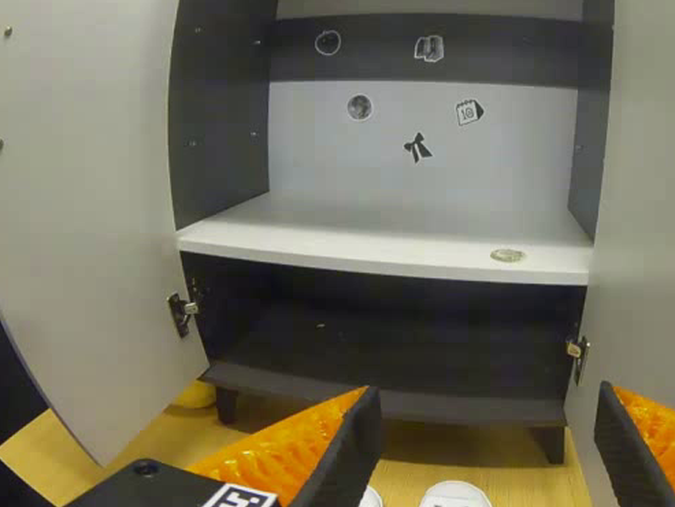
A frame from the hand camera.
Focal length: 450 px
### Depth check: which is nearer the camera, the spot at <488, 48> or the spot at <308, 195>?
the spot at <488, 48>

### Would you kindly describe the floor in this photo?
The floor is a light, yellowish-brown surface that looks like wood.

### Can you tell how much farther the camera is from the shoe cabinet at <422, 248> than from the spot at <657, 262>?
24.0 cm

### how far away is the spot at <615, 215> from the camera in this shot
28.5 cm

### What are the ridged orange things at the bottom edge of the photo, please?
Gripper fingers

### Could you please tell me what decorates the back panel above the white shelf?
It has several small black-and-white stickers, including one shaped like a bow.

